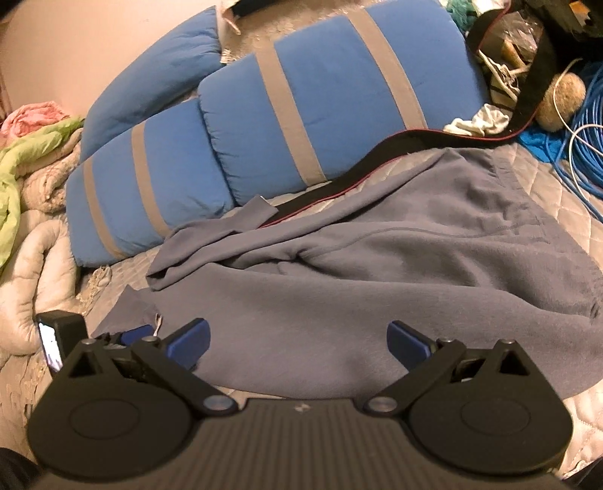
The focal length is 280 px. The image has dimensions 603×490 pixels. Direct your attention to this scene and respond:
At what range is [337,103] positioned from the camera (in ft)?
1.471

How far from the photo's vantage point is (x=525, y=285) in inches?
6.05

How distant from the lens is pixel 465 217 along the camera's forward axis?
258 mm

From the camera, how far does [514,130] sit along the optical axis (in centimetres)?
32.4

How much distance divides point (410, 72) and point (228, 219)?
444 millimetres

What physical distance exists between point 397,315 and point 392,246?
0.255ft

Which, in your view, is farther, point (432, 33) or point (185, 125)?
point (185, 125)

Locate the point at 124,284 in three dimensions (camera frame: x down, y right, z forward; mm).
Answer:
(70, -427, 578)

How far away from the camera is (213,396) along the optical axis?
0.192 ft

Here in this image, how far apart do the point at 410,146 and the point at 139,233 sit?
0.651 m

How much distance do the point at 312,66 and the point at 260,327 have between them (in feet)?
1.512

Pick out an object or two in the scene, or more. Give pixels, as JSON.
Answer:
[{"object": "soft toy", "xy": [562, 102]}]

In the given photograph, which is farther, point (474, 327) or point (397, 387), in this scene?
point (474, 327)

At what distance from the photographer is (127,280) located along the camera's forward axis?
0.585 metres

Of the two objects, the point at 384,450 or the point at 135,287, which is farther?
the point at 135,287

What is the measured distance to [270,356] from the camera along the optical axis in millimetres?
230

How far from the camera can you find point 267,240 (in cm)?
38.2

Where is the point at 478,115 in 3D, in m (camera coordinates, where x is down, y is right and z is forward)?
(-0.256, 0.325, 0.386)
